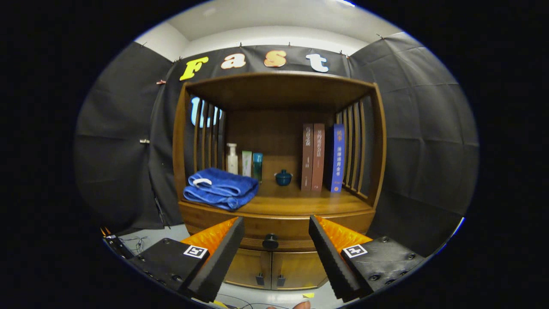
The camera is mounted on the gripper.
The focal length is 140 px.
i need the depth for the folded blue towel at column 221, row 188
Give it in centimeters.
33.7 centimeters
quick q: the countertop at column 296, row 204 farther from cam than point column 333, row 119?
no
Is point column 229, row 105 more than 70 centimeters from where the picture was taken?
no
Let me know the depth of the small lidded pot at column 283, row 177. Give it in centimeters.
51.9 centimeters
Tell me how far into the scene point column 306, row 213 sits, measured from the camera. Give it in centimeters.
30.2 centimeters
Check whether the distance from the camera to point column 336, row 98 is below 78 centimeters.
yes
